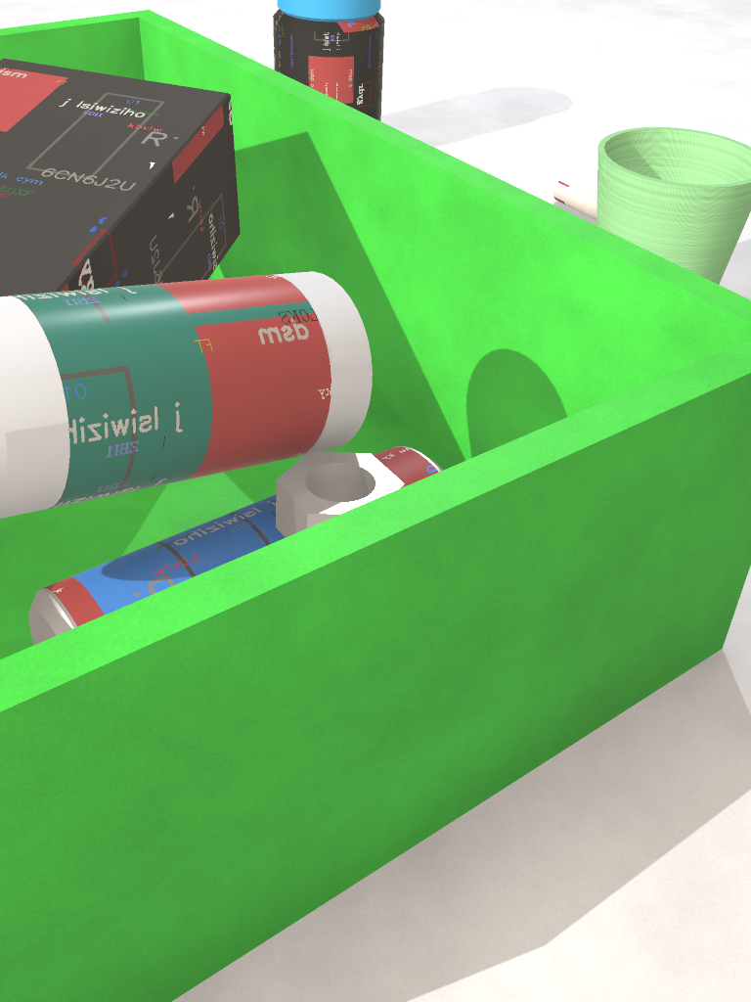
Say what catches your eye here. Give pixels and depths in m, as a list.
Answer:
- cup [675,208]: 0.476 m

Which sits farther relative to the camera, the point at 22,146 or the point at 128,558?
the point at 22,146

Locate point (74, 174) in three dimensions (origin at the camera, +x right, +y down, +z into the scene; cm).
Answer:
(-10.2, -11.1, 35.7)

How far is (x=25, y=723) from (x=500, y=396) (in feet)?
0.818

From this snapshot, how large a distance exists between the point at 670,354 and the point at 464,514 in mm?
125

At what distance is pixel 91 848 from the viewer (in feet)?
0.674

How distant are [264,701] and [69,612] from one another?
0.295 ft

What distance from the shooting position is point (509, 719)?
28.7 cm

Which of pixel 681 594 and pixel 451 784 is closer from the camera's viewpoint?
pixel 451 784

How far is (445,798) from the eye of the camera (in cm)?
28.9

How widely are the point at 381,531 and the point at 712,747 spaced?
0.167m

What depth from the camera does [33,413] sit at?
244 mm

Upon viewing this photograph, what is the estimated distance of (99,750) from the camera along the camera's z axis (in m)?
0.192

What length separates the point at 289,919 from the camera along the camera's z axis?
0.271 m

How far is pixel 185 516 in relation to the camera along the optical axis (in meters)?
0.398

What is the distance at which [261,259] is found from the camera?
50.3 cm

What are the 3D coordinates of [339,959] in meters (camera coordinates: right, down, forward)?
(-0.009, 0.116, 0.266)
